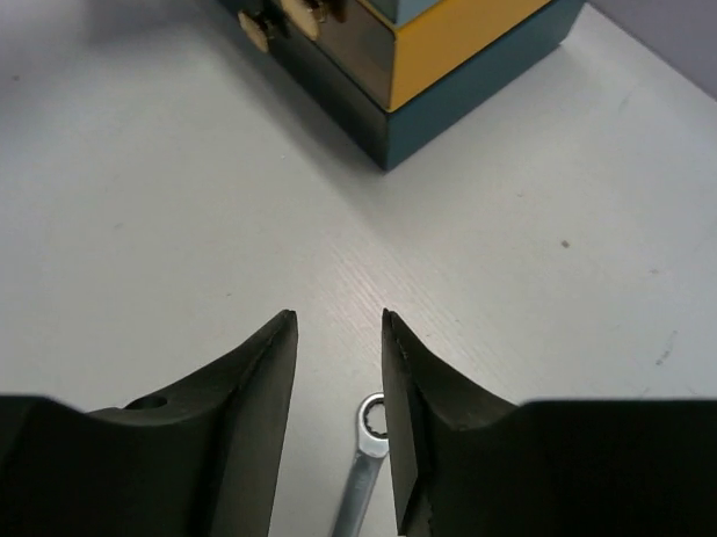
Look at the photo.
Please determine whether point (356, 98) is closer to the camera than point (683, 52).
yes
Farther one, point (314, 429) or point (231, 188)? Tell me briefly.
It would be point (231, 188).
Which is closest to the camera between point (221, 515) and point (160, 305)? Tell me briefly.
Point (221, 515), it seems.
What distance separates point (450, 251) from the camera? (in millimetres) Tell me briefly.
Around 375 mm.
